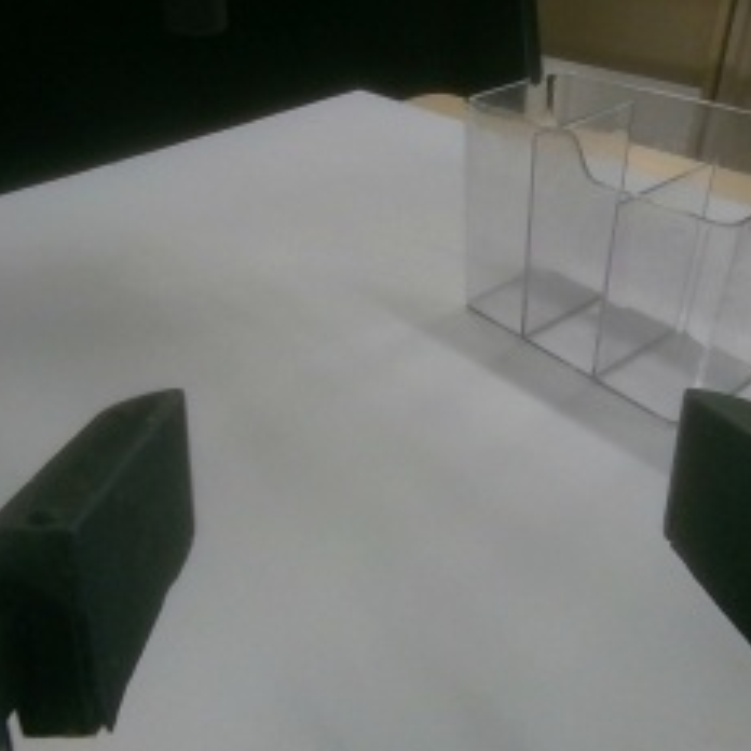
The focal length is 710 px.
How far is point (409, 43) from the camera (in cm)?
113.8
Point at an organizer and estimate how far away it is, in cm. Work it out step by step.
Pixel: (574, 224)
Opposite edges: (597, 380), (660, 92)
Size in the image = √((660 − 597)² + (380 − 92)²) = 295 px
True size ≈ 11.9 cm
Distance = focal length × true size / size in the image = 710 × 11.9 / 295 = 28.6 cm
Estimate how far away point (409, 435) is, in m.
0.28
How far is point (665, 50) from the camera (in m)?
1.55
